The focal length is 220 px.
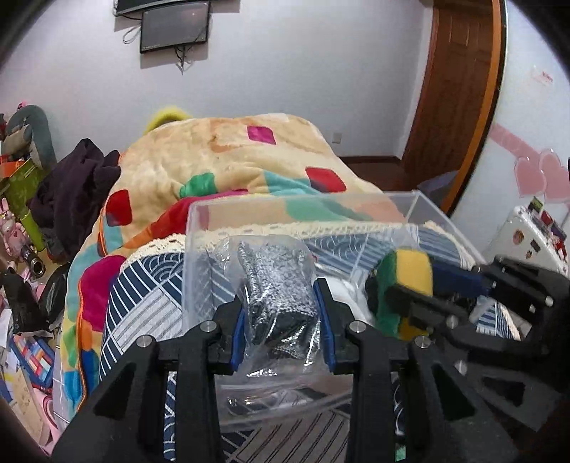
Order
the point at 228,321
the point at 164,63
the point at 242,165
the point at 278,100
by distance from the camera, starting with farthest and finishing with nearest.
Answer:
the point at 278,100
the point at 164,63
the point at 242,165
the point at 228,321

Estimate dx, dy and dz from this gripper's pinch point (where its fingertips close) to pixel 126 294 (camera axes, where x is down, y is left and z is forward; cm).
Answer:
(2.9, 15.7, 3.8)

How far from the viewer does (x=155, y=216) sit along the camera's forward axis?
44.1 centimetres

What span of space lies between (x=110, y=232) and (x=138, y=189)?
4.77 inches

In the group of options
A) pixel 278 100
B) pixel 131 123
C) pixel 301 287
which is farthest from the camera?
pixel 278 100

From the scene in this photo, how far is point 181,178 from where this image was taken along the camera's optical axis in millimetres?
475

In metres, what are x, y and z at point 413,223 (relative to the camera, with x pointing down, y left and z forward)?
(-0.008, -0.160, 0.243)

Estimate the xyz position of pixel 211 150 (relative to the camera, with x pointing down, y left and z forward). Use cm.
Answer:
(-21.1, 19.6, 53.3)

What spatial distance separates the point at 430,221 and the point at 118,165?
2.447 feet

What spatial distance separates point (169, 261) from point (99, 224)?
0.372 meters

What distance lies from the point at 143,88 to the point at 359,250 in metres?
1.399

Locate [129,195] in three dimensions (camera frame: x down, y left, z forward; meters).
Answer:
(-0.082, 0.366, 0.416)

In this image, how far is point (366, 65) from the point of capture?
1270 millimetres

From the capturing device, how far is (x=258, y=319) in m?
0.087

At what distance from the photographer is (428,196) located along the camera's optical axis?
1450 millimetres

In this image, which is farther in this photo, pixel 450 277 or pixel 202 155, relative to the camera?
pixel 202 155

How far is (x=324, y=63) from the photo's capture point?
1.186 meters

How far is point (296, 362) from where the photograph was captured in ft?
0.287

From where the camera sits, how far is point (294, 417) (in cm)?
11.3

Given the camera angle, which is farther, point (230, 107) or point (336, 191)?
point (230, 107)

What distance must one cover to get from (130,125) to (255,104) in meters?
0.823

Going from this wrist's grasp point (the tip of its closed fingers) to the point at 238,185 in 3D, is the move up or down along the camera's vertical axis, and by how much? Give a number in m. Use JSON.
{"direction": "up", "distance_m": 0.130}

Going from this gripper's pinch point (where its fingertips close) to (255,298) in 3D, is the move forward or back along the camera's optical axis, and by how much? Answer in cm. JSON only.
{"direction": "back", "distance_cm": 4.0}

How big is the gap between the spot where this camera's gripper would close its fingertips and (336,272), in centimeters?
10.5

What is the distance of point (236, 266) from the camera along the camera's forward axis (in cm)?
10.3

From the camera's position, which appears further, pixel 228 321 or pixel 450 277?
pixel 450 277

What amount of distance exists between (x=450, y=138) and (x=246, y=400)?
2124 mm
